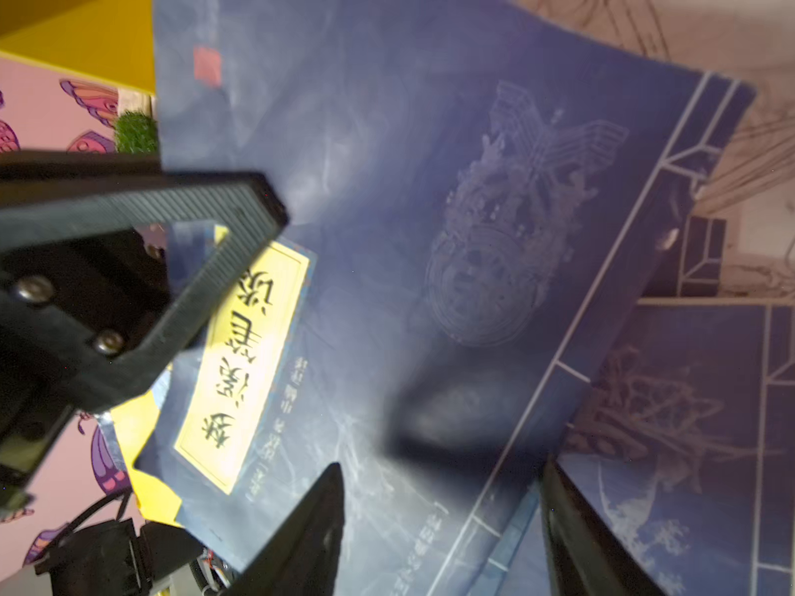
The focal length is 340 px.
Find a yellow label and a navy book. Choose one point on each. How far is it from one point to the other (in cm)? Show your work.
Yellow label: pixel (250, 321), depth ≈ 11.6 cm
Navy book: pixel (485, 160), depth ≈ 8.5 cm
Gap across the image ≈ 8.7 cm
Depth gap = 11.6 - 8.5 = 3.1 cm
Straight-line distance = √(gap across the image² + depth gap²) = √(8.7² + 3.1²) = 9.2 cm
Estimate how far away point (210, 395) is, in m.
0.128
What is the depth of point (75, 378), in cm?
9.6
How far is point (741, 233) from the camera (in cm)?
9.7
